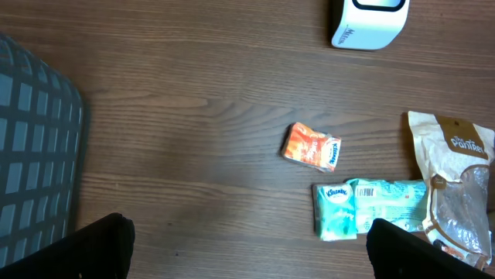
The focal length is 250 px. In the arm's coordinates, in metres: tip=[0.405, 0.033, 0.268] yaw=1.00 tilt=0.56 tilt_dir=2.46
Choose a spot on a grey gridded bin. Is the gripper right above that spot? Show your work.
Grey gridded bin: pixel (40, 98)
Going straight down, the gripper lands at: (234, 182)
Error right in the image ≈ -0.190 m
Error up in the image ≈ 0.087 m
Image right, in the arm's axes = (cos(yaw), sin(yaw)) = (cos(1.00), sin(1.00)) = (0.540, 0.841)
Image up, in the arm's axes = (-sin(yaw), cos(yaw)) = (-0.841, 0.540)
Move = error right · image right + error up · image up = -0.190 · (0.540, 0.841) + 0.087 · (-0.841, 0.540) = (-0.176, -0.113) m
Goal = tip + move = (0.405, 0.033) + (-0.176, -0.113) = (0.229, -0.080) m
Length of the move = √((-0.176)² + (-0.113)²) = 0.209 m
Lined up (within 0.02 m)? 0.209 ≥ 0.02, so no
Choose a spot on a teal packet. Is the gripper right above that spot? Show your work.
Teal packet: pixel (332, 196)
Going straight down, the gripper lands at: (234, 182)
Error right in the image ≈ 0.135 m
Error up in the image ≈ -0.016 m
Image right, in the arm's axes = (cos(yaw), sin(yaw)) = (cos(1.00), sin(1.00)) = (0.540, 0.841)
Image up, in the arm's axes = (-sin(yaw), cos(yaw)) = (-0.841, 0.540)
Move = error right · image right + error up · image up = 0.135 · (0.540, 0.841) + (-0.016) · (-0.841, 0.540) = (0.086, 0.105) m
Goal = tip + move = (0.405, 0.033) + (0.086, 0.105) = (0.491, 0.138) m
Length of the move = √(0.086² + 0.105²) = 0.136 m
Lined up (within 0.02 m)? 0.136 ≥ 0.02, so no
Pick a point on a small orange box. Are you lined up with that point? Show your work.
Small orange box: pixel (312, 147)
Going straight down, the gripper lands at: (234, 182)
Error right in the image ≈ 0.106 m
Error up in the image ≈ 0.050 m
Image right, in the arm's axes = (cos(yaw), sin(yaw)) = (cos(1.00), sin(1.00)) = (0.540, 0.841)
Image up, in the arm's axes = (-sin(yaw), cos(yaw)) = (-0.841, 0.540)
Move = error right · image right + error up · image up = 0.106 · (0.540, 0.841) + 0.050 · (-0.841, 0.540) = (0.015, 0.116) m
Goal = tip + move = (0.405, 0.033) + (0.015, 0.116) = (0.420, 0.149) m
Length of the move = √(0.015² + 0.116²) = 0.117 m
Lined up (within 0.02 m)? 0.117 ≥ 0.02, so no
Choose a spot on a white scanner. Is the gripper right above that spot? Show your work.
White scanner: pixel (368, 26)
Going straight down, the gripper lands at: (234, 182)
Error right in the image ≈ 0.179 m
Error up in the image ≈ 0.215 m
Image right, in the arm's axes = (cos(yaw), sin(yaw)) = (cos(1.00), sin(1.00)) = (0.540, 0.841)
Image up, in the arm's axes = (-sin(yaw), cos(yaw)) = (-0.841, 0.540)
Move = error right · image right + error up · image up = 0.179 · (0.540, 0.841) + 0.215 · (-0.841, 0.540) = (-0.084, 0.267) m
Goal = tip + move = (0.405, 0.033) + (-0.084, 0.267) = (0.321, 0.300) m
Length of the move = √((-0.084)² + 0.267²) = 0.280 m
Lined up (within 0.02 m)? 0.280 ≥ 0.02, so no
